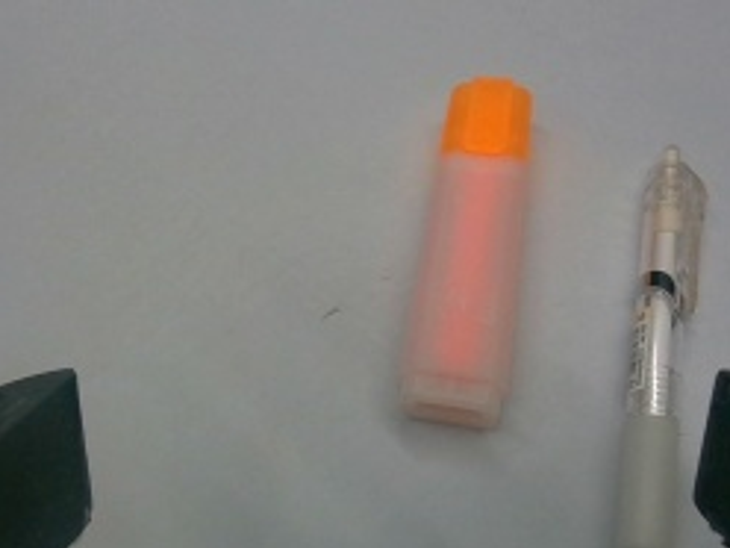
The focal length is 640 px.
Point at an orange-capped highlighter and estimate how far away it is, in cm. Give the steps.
Location: (457, 349)
Endpoints: (426, 243), (519, 257)
Size in pixels = √((519 - 426)² + (257 - 243)²) = 94 px
Real size ≈ 2.4 cm
Depth = focal length × real size / size in pixels = 640 × 2.4 / 94 = 16.3 cm
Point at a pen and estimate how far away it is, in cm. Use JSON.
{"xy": [675, 198], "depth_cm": 18.4}
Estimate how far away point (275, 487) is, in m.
0.150
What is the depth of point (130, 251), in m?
0.193
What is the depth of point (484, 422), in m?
0.150
